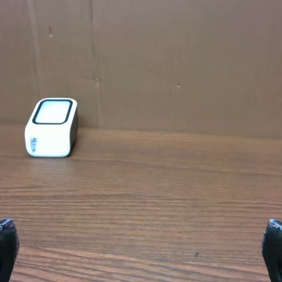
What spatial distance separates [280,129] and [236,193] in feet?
0.930

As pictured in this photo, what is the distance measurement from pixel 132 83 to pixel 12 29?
29.8 centimetres

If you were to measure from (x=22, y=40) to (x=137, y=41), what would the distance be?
268 mm

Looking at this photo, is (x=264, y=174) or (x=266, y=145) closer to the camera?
(x=264, y=174)

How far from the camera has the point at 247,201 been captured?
1.298 ft

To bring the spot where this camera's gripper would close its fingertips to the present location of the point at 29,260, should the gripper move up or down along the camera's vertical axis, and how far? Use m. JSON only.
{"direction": "down", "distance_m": 0.105}

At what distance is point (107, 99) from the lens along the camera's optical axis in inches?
24.19

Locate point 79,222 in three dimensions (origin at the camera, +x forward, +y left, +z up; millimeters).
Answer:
(352, 85, -113)

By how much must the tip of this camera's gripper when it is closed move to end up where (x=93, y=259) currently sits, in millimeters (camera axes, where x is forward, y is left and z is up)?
(202, 55, -105)

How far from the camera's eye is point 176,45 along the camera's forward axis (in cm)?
54.7

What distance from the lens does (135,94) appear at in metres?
0.601

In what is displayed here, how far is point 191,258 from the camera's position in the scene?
30.2cm

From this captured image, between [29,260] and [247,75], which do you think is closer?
[29,260]

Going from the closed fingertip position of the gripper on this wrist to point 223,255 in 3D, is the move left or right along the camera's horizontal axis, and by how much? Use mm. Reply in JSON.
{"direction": "right", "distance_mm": 100}

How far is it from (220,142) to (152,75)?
0.219 metres

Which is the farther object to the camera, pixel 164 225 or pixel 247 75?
pixel 247 75

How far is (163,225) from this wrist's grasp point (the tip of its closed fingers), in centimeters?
26.8

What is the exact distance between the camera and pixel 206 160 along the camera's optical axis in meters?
0.507

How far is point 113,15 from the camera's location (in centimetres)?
53.5

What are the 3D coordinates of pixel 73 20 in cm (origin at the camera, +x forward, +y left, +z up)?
(54.8, 14.7, 26.3)

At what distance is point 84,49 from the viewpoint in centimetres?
57.1

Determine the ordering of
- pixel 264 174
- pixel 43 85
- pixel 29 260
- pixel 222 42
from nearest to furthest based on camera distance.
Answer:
1. pixel 29 260
2. pixel 264 174
3. pixel 222 42
4. pixel 43 85

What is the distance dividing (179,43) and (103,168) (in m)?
0.311

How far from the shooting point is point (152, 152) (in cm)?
53.8

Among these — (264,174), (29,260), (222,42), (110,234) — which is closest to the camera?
(29,260)

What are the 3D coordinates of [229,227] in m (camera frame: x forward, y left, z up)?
(0.347, -0.120, -0.118)

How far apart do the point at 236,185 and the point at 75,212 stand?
0.880ft
